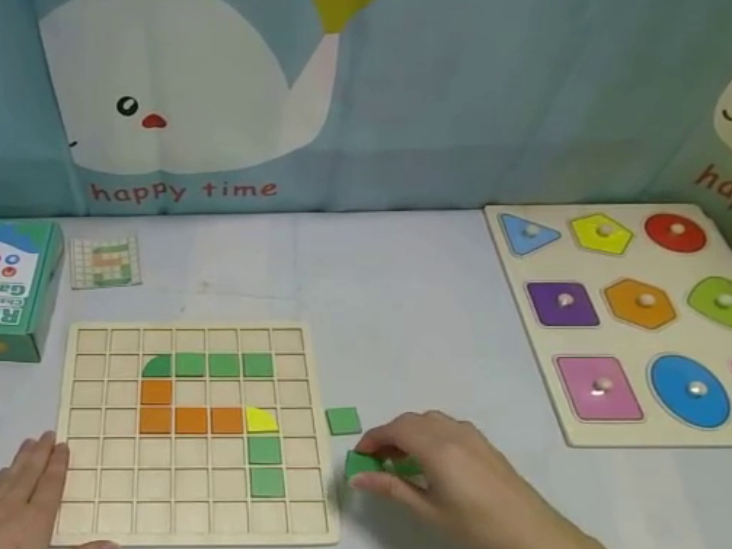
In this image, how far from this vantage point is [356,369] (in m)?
0.623

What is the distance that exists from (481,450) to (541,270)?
0.314 metres

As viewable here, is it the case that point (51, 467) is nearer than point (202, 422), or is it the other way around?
point (51, 467)

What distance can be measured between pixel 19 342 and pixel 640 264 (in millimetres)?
604

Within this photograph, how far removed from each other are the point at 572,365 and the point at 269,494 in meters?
0.303

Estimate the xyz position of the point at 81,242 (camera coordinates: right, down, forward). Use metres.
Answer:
(-0.282, -0.039, 0.662)

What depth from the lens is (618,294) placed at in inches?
29.31

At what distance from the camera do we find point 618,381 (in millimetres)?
669

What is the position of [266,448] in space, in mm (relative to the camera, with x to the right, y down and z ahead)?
(-78, 157, 553)

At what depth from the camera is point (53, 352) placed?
570 millimetres

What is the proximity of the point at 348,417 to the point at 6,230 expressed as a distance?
0.367 meters

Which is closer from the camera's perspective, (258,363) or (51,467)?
(51,467)

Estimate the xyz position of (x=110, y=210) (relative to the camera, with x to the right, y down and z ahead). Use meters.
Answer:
(-0.257, -0.076, 0.681)

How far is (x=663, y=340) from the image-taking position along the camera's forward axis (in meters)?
0.713

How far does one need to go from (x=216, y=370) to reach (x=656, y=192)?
0.535 metres

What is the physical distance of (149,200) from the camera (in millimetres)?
684

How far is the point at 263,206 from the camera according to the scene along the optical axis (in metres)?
0.720

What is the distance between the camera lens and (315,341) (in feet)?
2.078

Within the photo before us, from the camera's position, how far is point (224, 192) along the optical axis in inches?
27.26

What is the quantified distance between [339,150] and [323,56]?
11.2 cm
